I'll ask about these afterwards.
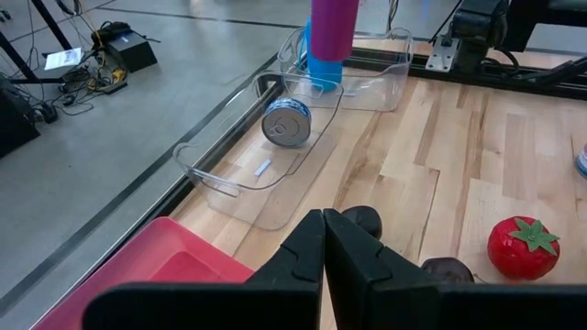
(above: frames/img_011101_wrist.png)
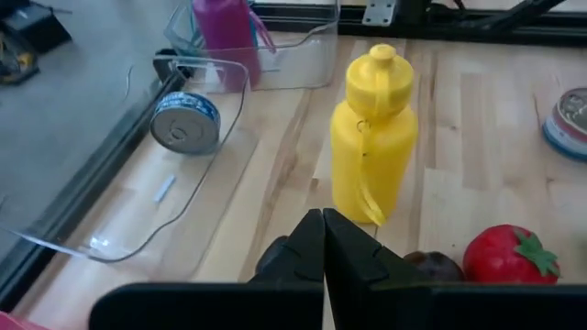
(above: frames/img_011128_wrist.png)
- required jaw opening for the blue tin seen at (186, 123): 82mm.
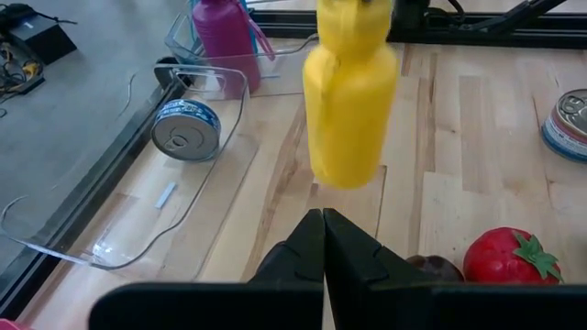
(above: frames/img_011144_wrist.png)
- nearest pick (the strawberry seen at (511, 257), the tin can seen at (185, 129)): The strawberry.
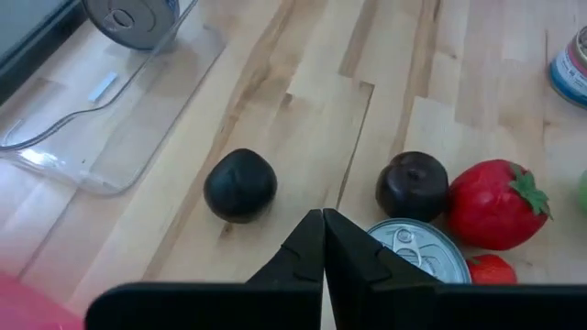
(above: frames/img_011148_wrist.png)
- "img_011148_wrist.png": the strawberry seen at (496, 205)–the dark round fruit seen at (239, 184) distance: 181mm.
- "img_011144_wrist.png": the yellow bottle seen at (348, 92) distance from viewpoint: 195mm.
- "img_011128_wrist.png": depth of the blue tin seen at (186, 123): 373mm.
